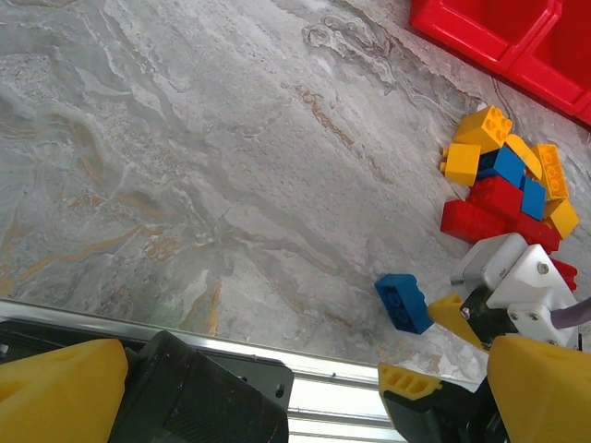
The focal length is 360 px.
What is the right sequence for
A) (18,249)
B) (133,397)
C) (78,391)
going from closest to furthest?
(78,391) < (133,397) < (18,249)

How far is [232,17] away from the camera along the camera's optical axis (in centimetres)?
30.4

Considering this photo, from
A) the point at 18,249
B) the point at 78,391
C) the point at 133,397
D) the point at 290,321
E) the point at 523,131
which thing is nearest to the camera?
the point at 78,391

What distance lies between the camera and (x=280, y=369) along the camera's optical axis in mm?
277

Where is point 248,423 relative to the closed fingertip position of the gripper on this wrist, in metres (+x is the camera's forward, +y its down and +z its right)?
(0.050, 0.045, -0.022)

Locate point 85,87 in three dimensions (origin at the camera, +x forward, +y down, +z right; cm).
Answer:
(25.4, -9.6, -15.2)

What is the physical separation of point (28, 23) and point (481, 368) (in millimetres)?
479

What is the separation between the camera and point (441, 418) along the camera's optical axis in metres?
0.194

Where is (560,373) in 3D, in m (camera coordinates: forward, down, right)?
(0.068, 0.029, 0.050)

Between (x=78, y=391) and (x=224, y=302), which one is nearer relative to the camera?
(x=78, y=391)

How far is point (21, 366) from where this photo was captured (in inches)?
2.94

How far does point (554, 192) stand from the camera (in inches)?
16.12

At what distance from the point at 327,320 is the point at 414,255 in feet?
0.356

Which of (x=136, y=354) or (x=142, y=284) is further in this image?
(x=142, y=284)

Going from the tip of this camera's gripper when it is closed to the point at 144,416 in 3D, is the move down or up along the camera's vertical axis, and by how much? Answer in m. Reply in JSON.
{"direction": "down", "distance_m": 0.032}

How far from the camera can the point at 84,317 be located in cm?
23.7

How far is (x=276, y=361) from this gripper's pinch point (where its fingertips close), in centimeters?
20.6

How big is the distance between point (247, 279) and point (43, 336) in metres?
0.136

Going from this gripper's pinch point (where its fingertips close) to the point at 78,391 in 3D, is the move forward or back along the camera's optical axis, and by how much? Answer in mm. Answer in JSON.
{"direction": "back", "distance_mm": 18}

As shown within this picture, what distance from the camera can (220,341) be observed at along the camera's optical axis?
26.8 centimetres

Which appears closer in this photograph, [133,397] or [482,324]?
[133,397]

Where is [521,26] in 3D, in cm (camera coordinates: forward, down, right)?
(36.5, -20.0, 22.6)

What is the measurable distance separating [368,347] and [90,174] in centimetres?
25.8

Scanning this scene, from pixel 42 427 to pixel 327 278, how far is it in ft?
0.830

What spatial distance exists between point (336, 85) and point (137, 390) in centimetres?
29.5

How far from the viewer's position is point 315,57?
0.331m

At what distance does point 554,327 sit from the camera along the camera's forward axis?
14.6 cm
